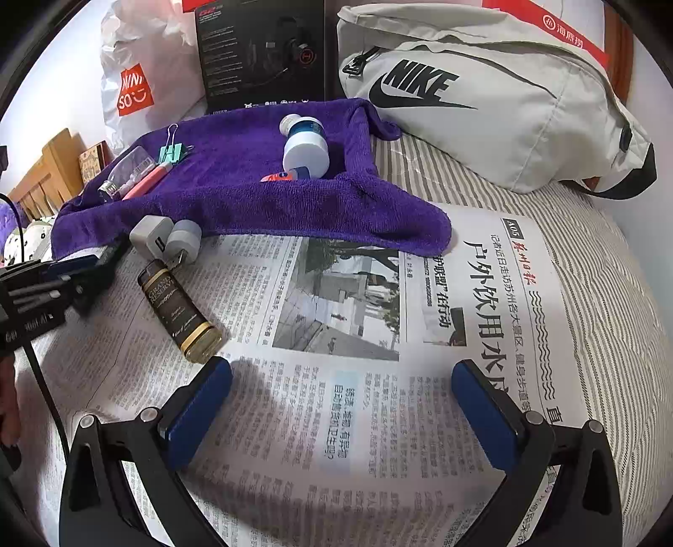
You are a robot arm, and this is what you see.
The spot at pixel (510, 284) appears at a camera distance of 13.4 centimeters.
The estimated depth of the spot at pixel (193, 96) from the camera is 30.0 centimeters.
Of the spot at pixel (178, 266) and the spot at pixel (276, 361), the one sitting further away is the spot at pixel (178, 266).
